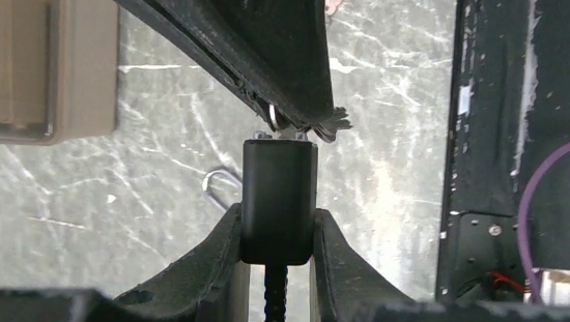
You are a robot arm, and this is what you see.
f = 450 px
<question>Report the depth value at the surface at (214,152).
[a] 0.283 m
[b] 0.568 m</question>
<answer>b</answer>
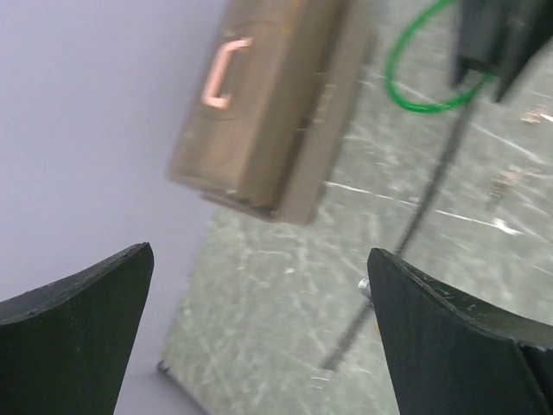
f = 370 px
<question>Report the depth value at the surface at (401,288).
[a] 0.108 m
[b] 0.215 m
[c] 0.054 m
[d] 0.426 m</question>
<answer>a</answer>
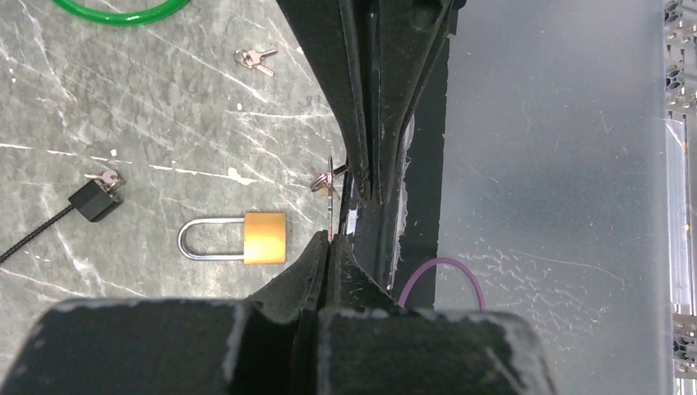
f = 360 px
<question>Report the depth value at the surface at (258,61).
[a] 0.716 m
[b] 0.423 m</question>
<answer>b</answer>
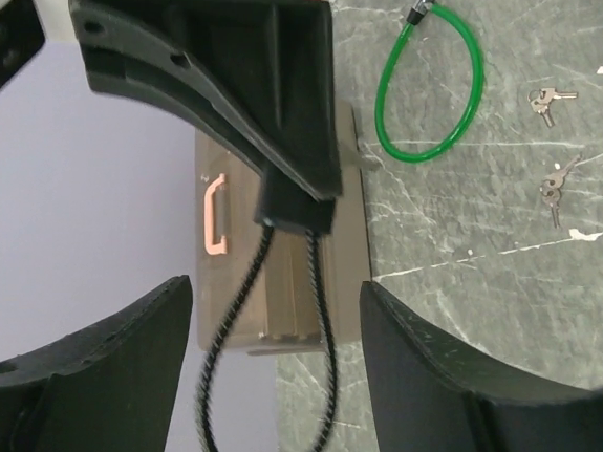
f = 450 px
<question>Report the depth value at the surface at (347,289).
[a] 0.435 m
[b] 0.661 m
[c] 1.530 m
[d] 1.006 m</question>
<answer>b</answer>
